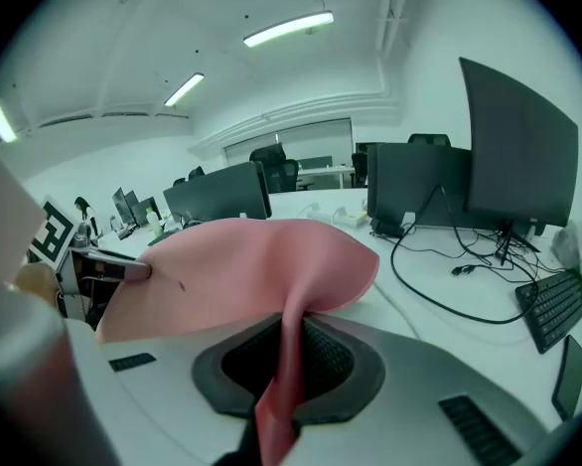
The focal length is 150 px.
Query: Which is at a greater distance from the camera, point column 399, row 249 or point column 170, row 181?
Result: Point column 170, row 181
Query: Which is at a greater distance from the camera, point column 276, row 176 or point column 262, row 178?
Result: Point column 276, row 176
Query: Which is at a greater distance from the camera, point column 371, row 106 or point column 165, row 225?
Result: Point column 371, row 106
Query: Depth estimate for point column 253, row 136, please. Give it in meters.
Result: Approx. 3.42 metres
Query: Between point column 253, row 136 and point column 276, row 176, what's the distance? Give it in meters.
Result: Approx. 3.07 metres
